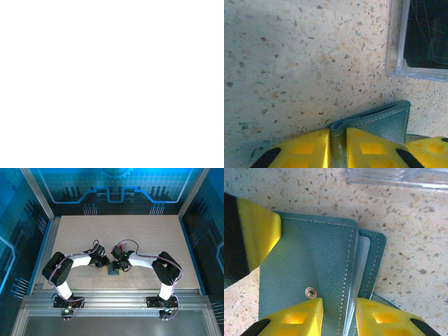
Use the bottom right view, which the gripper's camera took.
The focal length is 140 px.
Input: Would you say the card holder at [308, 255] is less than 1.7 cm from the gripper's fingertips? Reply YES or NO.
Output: NO
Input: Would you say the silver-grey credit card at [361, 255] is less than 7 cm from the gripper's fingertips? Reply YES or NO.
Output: YES
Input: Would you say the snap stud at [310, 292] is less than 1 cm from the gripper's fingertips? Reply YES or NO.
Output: NO
